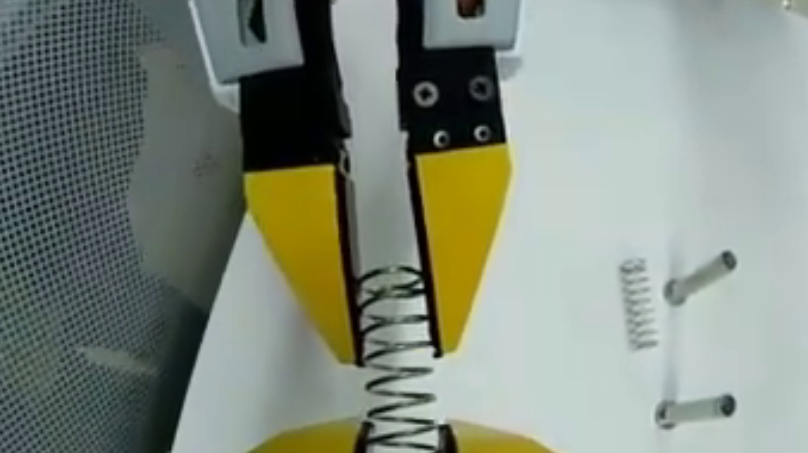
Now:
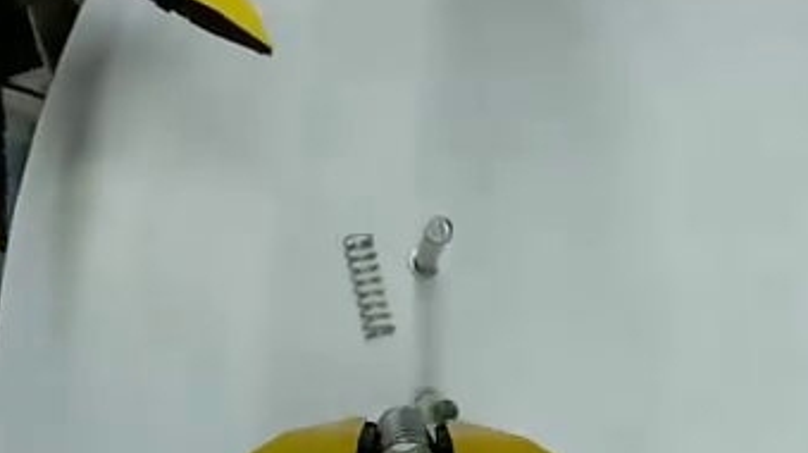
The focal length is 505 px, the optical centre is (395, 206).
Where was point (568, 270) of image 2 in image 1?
[765, 314]
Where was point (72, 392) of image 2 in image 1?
[322, 371]
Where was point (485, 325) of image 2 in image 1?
[711, 350]
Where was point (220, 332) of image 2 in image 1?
[503, 329]
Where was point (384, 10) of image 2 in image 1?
[633, 72]
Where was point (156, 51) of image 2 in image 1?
hidden
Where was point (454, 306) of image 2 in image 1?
[691, 331]
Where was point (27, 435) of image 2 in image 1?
[244, 412]
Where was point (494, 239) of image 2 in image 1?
[719, 281]
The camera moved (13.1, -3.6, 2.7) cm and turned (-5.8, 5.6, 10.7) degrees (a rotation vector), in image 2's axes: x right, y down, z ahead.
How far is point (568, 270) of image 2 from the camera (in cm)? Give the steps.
Same point in image 1: (765, 314)
Lens distortion: too large to triangulate
Depth ≈ 26.7 cm
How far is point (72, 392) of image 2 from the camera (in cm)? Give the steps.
Same point in image 1: (322, 371)
Lens distortion: too large to triangulate
Depth ≈ 22.5 cm
